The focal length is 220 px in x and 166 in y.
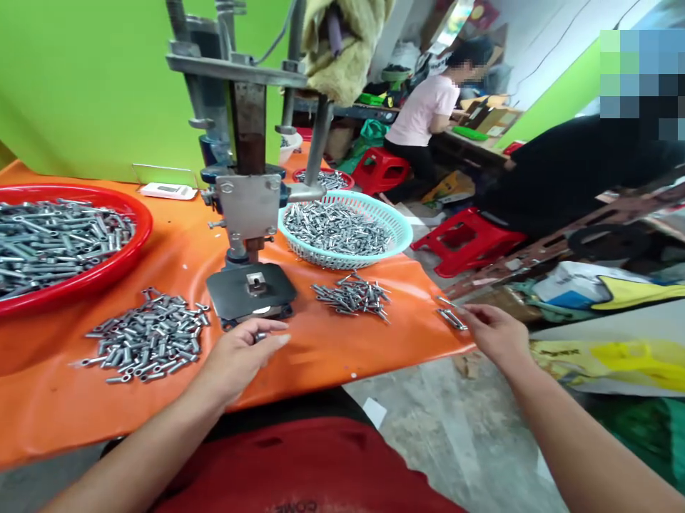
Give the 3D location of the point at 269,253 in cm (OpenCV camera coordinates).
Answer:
(-16.2, -0.9, 47.2)

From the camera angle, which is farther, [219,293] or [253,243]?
[219,293]

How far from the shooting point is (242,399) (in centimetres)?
26.9

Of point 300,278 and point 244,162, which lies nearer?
point 244,162

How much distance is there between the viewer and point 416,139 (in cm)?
167.0

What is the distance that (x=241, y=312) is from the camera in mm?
325

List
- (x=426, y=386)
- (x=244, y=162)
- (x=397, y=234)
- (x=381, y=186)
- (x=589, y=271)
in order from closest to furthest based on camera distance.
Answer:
1. (x=244, y=162)
2. (x=397, y=234)
3. (x=426, y=386)
4. (x=589, y=271)
5. (x=381, y=186)

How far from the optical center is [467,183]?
6.224 ft

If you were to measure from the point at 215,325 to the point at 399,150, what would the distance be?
208.9 cm

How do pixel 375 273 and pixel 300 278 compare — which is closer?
pixel 300 278

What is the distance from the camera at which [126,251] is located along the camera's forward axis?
276 mm

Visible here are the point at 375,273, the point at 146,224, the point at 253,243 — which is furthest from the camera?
the point at 375,273

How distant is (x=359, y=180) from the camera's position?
1994 mm

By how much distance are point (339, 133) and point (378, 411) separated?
9.520ft

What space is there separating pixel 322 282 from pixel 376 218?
275 millimetres

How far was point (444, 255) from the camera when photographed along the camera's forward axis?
148.3 cm

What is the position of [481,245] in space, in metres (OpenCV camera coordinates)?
(0.774, -0.081, 1.404)

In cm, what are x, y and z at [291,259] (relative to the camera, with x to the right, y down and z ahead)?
(-11.0, 1.0, 46.7)

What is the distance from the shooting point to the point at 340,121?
2.412 metres

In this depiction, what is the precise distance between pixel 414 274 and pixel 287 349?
1.083ft

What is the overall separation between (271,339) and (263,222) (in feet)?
0.596

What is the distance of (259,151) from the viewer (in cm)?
15.4

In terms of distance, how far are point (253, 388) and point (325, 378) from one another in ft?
0.324
